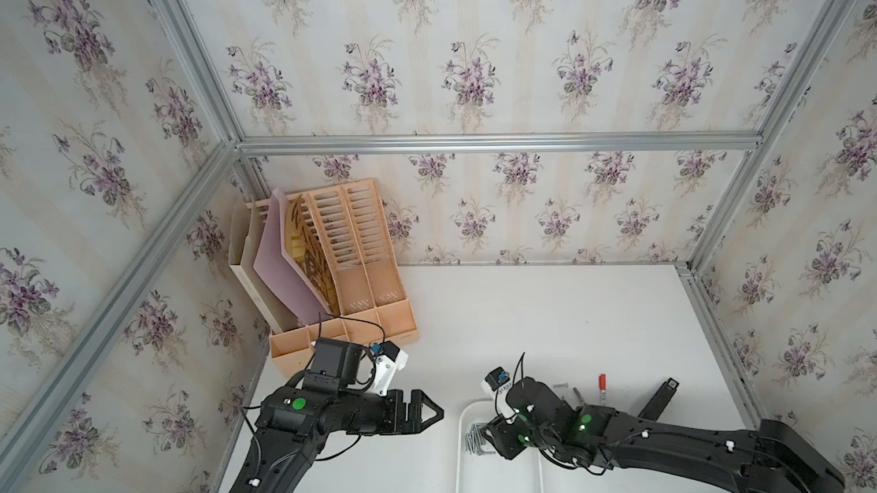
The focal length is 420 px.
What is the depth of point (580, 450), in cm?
59.4
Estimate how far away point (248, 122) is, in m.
0.940
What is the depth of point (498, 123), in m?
0.964
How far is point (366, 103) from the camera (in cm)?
92.6
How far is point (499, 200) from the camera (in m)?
1.122
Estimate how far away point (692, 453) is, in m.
0.494
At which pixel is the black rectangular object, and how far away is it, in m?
(655, 407), 0.947 m
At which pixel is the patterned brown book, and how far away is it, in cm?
(305, 248), 99.4 cm
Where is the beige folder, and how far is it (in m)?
(244, 243), 0.842 m
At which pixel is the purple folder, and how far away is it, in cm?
(274, 265), 85.6 cm
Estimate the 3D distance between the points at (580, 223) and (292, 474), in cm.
93.3
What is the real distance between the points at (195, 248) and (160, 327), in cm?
18.1
